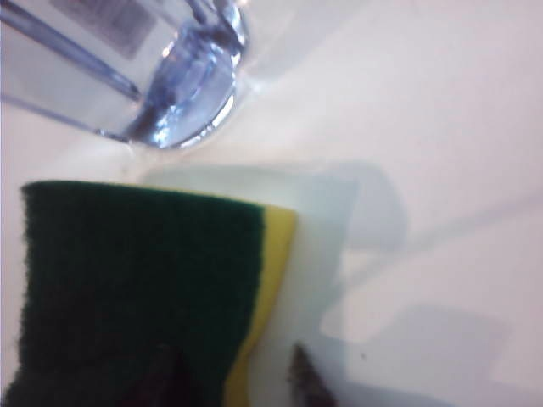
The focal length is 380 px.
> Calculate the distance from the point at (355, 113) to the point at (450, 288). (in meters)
0.042 meters
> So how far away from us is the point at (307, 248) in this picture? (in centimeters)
8.9 centimeters
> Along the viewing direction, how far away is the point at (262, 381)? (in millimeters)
91 millimeters
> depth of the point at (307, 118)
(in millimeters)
91 millimeters
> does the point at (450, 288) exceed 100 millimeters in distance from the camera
No
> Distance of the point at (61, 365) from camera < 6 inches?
Yes
